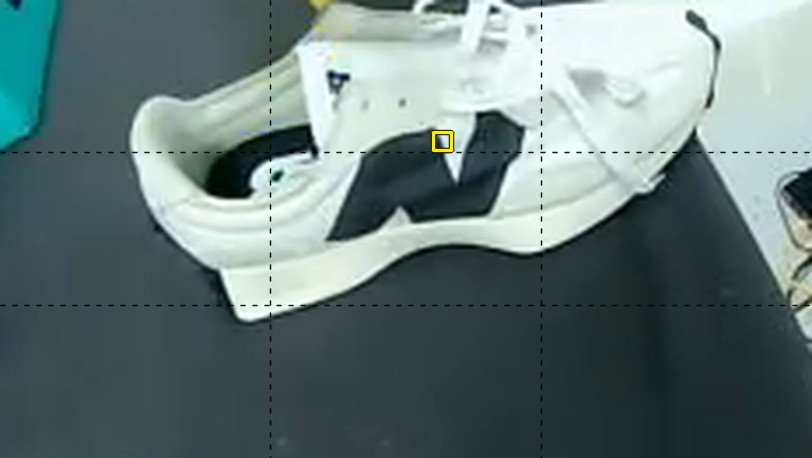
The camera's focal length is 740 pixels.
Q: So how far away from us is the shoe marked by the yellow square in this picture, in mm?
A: The shoe marked by the yellow square sits about 322 mm away.
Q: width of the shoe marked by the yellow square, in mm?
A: My estimate is 116 mm.
